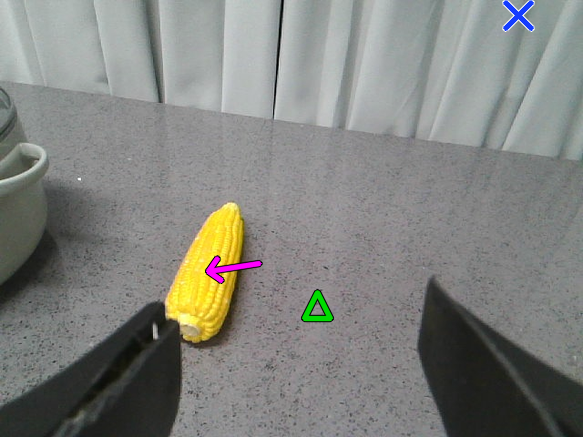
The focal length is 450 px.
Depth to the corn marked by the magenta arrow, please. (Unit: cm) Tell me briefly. About 38.3 cm.
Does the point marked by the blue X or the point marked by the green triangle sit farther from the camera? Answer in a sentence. The point marked by the blue X is further.
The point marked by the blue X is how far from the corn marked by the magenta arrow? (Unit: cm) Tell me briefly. approx 57.6 cm
